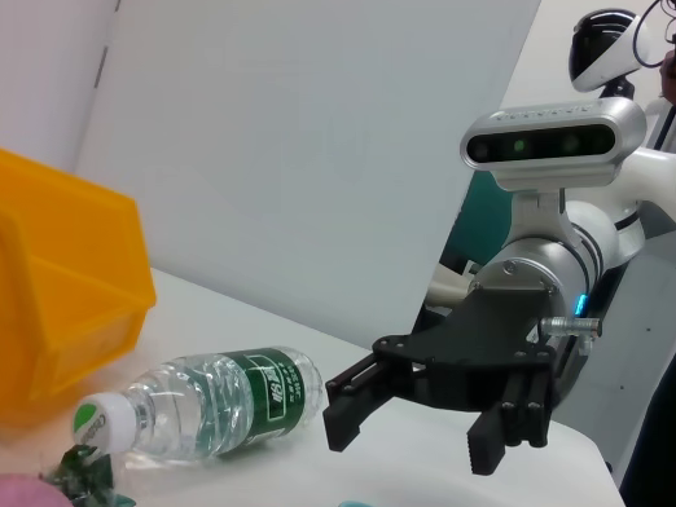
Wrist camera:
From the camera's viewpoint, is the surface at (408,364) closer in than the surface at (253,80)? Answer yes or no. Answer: Yes.
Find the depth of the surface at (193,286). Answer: 818 mm.
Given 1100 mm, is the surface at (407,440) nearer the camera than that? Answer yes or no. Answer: Yes.
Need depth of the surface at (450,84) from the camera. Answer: 792 mm.
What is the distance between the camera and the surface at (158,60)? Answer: 822 mm.
